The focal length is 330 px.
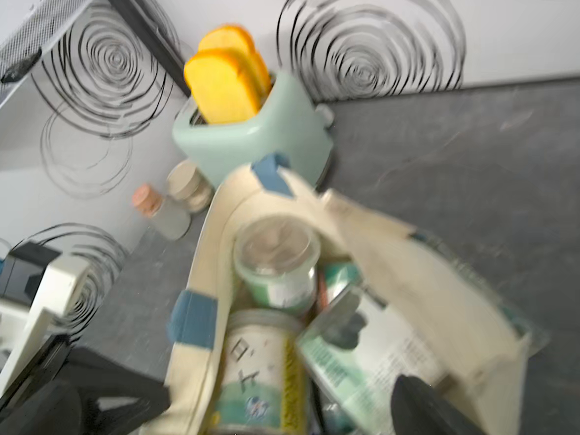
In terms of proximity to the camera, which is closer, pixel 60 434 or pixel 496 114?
pixel 60 434

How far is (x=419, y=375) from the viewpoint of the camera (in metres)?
0.214

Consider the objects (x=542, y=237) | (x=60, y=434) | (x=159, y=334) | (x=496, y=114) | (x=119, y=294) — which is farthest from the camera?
(x=119, y=294)

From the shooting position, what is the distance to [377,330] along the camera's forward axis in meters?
0.235

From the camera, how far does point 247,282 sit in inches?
11.94

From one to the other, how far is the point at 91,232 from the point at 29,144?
0.205 meters

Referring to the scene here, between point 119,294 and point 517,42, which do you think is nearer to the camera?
point 517,42

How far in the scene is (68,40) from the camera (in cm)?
58.8

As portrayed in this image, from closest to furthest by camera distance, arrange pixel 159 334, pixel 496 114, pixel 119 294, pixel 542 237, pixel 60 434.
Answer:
pixel 60 434 → pixel 542 237 → pixel 496 114 → pixel 159 334 → pixel 119 294

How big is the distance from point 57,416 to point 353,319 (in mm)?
197

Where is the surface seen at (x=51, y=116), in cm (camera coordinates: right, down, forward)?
(-47.5, -18.8, 58.2)

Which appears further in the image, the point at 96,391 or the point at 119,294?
the point at 119,294

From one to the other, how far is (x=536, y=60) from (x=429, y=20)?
0.141 meters

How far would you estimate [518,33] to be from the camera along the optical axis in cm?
47.0

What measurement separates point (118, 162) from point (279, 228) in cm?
55.5

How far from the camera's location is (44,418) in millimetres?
72

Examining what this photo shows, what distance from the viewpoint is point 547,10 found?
43.9cm

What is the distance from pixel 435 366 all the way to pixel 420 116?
1.297 ft

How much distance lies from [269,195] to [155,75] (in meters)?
0.611

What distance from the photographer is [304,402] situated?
278mm

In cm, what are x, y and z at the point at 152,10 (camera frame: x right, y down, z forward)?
(-31.3, -43.7, 69.3)

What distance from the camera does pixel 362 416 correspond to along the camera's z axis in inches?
8.91

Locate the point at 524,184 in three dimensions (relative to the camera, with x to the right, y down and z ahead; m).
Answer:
(0.250, -0.035, 0.411)
